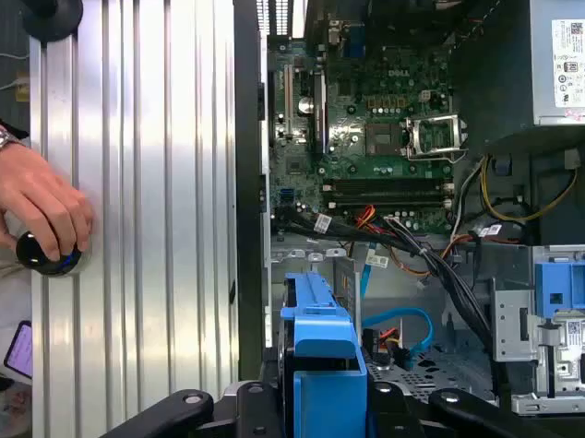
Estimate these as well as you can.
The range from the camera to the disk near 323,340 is 10.8 cm.
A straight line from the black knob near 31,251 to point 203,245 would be 19.1 cm long.
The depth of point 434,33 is 39.7 cm.
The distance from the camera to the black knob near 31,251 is 40.8 cm.
